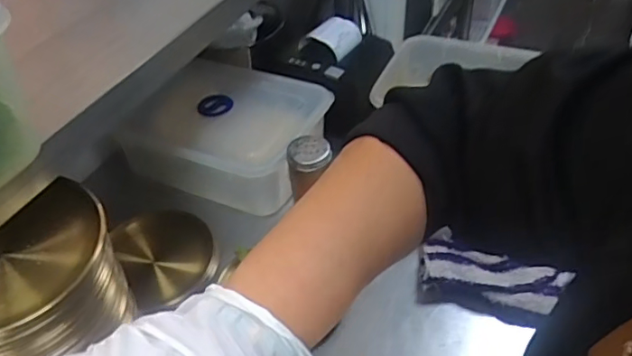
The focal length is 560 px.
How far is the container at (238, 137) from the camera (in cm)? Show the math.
Edges: (118, 134), (291, 192)
Real size ~ 28.7 cm
Size in pixels = sqrt((291 - 118)**2 + (192 - 134)**2) = 182 px
Depth = focal length * real size / size in pixels = 560 * 28.7 / 182 = 88.3 cm
